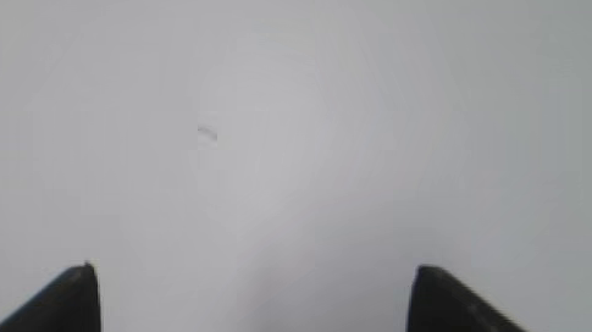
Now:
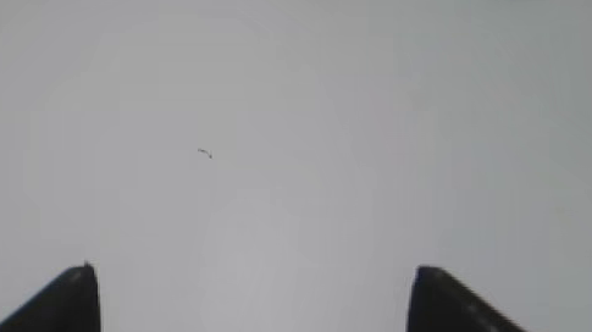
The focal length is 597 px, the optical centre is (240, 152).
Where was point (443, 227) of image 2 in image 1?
[495, 213]
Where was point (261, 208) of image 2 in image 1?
[282, 189]
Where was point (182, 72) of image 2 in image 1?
[177, 4]
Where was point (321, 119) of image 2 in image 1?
[351, 68]
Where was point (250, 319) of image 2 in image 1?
[275, 322]
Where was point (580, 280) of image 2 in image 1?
out of view
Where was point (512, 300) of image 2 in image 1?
[567, 302]
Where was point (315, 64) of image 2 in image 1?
out of view
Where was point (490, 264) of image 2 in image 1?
[546, 259]
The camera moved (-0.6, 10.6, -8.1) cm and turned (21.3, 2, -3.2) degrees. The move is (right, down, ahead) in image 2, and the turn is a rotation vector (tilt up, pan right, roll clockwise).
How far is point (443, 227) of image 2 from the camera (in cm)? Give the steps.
Match in image 1: (495, 213)
Lens distortion: small
With the camera's turn undone = (495, 213) rotated by (-21.3, -2, 3.2) degrees = (489, 471)
Shift in y = 471 - 227 = 244 px
Pixels from centre = 471 - 152 = 319 px
Depth = (focal length × move down - pixels from centre × move ahead) / shift = (597 × 10.6 - 319 × (-8.1)) / 244 = (6328.2 - (-2583.9)) / 244 = 8912.1 / 244 = 36.5 cm
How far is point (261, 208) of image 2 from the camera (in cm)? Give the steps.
Match in image 1: (282, 189)
Lens distortion: small
With the camera's turn undone = (282, 189) rotated by (-21.3, -2, 3.2) degrees = (255, 430)
Shift in y = 430 - 208 = 222 px
Pixels from centre = 430 - 152 = 278 px
Depth = (focal length × move down - pixels from centre × move ahead) / shift = (597 × 10.6 - 278 × (-8.1)) / 222 = (6328.2 - (-2251.8)) / 222 = 8580 / 222 = 38.6 cm
